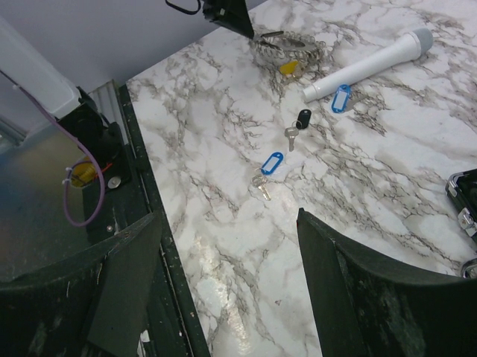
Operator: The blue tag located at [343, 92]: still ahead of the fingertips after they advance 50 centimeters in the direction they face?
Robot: No
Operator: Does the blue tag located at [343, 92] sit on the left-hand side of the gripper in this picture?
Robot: No
